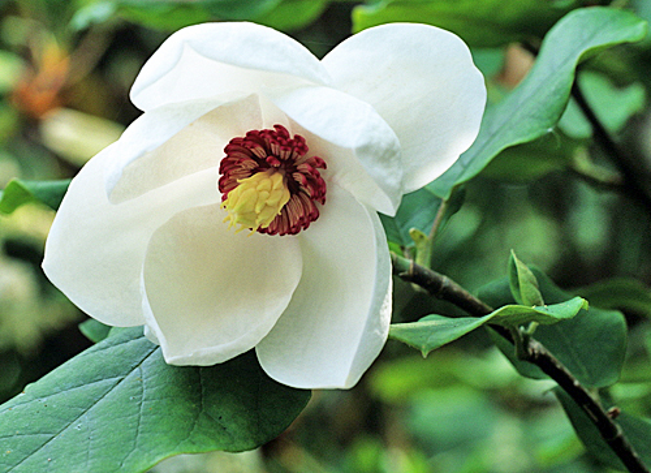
**For my lab report, what is the width of the magnolia flower located at [266, 196]?**
around 0.094 metres

**Looking at the picture, what's the actual width of the yellow pistil cone located at [257, 201]?**
around 0.011 metres

**I'm curious how wide the red stamen cluster located at [283, 162] is.**
around 0.024 metres

**Hey, how wide's the thin stem located at [438, 219]?**
around 0.002 metres

**How far into the scene is the yellow pistil cone located at [257, 201], counting from the camera?**
around 0.216 metres

